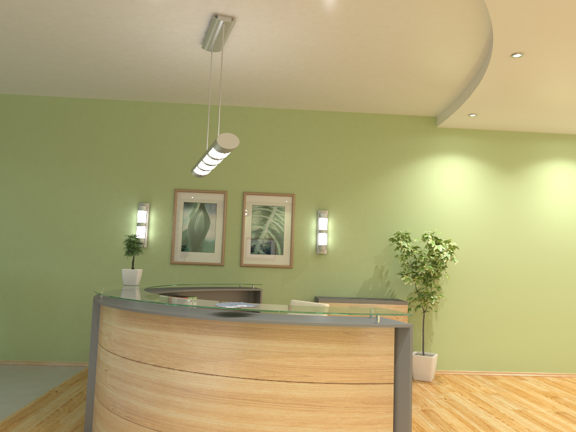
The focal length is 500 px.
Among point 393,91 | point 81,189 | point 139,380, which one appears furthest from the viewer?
point 81,189

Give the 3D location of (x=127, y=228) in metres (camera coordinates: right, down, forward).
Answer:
(-2.10, 0.16, 6.56)

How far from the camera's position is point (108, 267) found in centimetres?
650

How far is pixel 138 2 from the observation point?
411cm

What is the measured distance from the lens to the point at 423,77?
552cm

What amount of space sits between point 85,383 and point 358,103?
4.68 meters

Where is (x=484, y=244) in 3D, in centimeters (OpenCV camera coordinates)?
(269, 40, 683)

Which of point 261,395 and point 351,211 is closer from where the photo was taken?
point 261,395

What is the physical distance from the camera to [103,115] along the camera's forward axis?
6.67 m

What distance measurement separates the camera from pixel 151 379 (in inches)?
125

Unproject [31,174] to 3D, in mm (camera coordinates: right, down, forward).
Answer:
(-3368, -542, 6543)

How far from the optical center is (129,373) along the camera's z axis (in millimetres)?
3329

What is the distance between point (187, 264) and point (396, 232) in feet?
9.05

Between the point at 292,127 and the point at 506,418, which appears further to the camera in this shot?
the point at 292,127

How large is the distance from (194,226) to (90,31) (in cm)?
276

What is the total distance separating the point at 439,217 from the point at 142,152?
4.11m

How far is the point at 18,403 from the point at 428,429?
379cm

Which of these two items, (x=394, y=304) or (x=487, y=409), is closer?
(x=487, y=409)

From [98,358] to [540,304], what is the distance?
18.8 feet

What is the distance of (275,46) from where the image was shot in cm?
487

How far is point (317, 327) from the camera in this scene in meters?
2.89

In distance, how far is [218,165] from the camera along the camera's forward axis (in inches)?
264

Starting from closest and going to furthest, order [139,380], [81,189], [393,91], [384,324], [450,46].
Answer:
[384,324] < [139,380] < [450,46] < [393,91] < [81,189]
